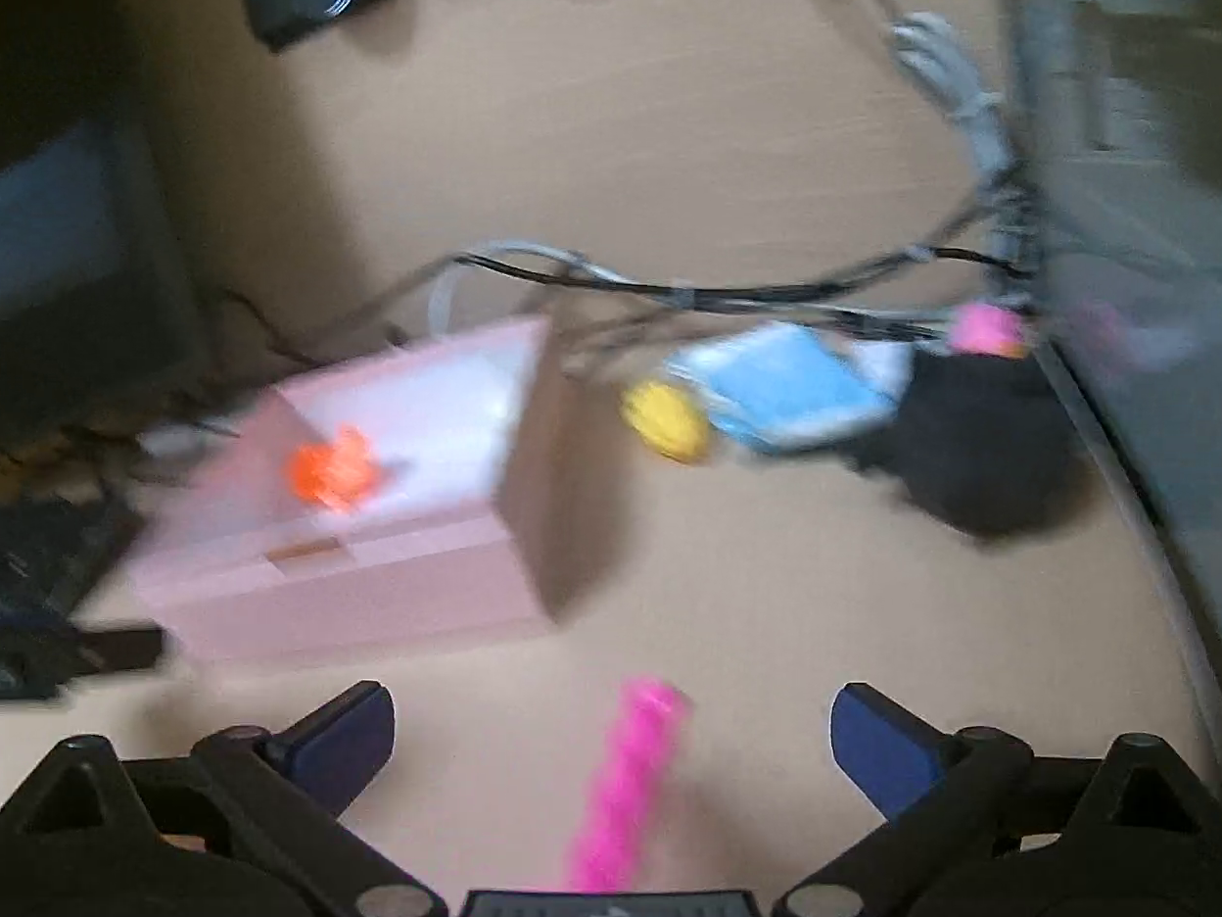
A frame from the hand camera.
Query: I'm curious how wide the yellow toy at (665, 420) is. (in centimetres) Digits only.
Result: 3.4
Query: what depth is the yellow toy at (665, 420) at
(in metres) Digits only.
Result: 0.369
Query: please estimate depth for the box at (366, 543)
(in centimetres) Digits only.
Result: 27.2
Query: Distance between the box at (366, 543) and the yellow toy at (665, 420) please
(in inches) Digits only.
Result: 6.6
